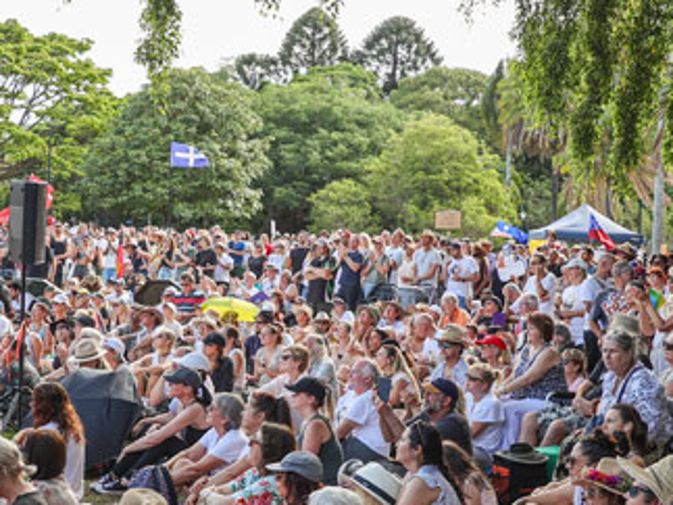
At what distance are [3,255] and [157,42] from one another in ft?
59.2

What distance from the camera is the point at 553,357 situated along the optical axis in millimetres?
9270

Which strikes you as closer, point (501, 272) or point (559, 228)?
point (501, 272)

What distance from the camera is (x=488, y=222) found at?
43.9 metres

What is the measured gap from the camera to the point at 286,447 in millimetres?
6185

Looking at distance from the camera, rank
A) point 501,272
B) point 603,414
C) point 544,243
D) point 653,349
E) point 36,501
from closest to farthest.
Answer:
1. point 36,501
2. point 603,414
3. point 653,349
4. point 501,272
5. point 544,243

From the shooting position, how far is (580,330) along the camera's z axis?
11.6 meters

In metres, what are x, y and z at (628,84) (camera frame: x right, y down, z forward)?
(2.22, -1.27, 8.40)

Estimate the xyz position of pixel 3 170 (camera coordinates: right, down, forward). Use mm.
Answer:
(-14921, -3684, 47019)

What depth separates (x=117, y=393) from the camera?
977 cm

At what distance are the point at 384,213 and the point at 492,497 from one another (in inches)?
1600

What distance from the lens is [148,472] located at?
25.0 ft

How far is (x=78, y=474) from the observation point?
748 cm

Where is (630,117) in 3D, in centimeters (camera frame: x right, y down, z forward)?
(225, -102, 845)

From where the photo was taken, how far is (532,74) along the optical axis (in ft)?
28.9

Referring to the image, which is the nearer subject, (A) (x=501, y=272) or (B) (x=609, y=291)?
(B) (x=609, y=291)

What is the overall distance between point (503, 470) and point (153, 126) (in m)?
38.3

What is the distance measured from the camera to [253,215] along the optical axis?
46816 mm

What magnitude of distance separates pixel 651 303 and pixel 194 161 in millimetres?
22443

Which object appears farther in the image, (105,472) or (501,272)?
(501,272)

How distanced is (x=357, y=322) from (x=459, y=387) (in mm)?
3482

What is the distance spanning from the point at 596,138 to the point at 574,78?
519 mm

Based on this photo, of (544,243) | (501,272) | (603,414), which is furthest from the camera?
(544,243)
